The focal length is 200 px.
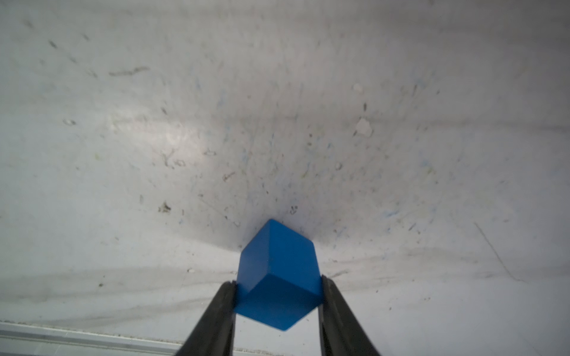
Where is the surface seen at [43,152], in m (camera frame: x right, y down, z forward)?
(-0.092, -0.009, 0.078)

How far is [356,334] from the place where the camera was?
6.3 cm

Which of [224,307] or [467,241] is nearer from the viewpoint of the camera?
[224,307]

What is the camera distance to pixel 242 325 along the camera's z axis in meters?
0.147

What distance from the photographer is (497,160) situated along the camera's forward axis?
0.099 m

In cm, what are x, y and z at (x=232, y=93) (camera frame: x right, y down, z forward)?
(-1.8, -3.0, 7.4)

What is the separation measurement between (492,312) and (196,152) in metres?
0.268

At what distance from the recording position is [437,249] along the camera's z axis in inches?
5.00

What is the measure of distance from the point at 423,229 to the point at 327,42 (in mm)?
110

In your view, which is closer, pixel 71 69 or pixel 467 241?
pixel 71 69

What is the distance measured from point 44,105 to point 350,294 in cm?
18.1

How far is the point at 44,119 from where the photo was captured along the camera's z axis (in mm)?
72

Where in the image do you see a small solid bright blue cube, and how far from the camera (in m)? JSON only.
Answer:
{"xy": [278, 262], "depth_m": 0.082}

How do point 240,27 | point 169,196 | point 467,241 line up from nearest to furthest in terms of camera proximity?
point 240,27 < point 169,196 < point 467,241

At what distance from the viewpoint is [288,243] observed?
0.096 meters

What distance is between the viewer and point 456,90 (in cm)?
8.1

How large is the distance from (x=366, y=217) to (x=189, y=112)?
0.322 ft

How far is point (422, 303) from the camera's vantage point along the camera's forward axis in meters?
0.155
